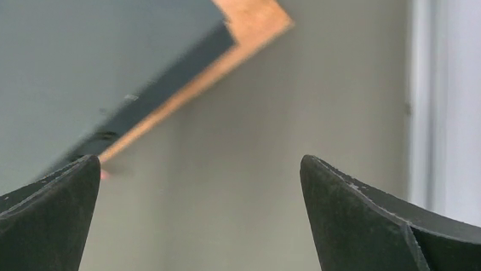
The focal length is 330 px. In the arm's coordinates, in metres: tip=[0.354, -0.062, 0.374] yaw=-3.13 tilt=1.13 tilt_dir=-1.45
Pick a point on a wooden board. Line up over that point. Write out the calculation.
Wooden board: at (256, 20)
Going straight down, the gripper lands at: (258, 189)
Error right in the picture ≈ 0.008 m
Error up in the picture ≈ 0.265 m
Picture right, in the arm's axes = (cos(yaw), sin(yaw)) = (cos(-3.13), sin(-3.13)) = (-1.000, -0.012)
Picture up, in the arm's axes = (-sin(yaw), cos(yaw)) = (0.012, -1.000)
Move = error right · picture right + error up · picture up = 0.008 · (-1.000, -0.012) + 0.265 · (0.012, -1.000) = (-0.005, -0.265) m
New position = tip + move = (0.354, -0.062) + (-0.005, -0.265) = (0.349, -0.327) m
Distance to move = √((-0.005)² + (-0.265)²) = 0.265 m
Lined up to begin with (within 0.02 m)? 0.265 ≥ 0.02, so no
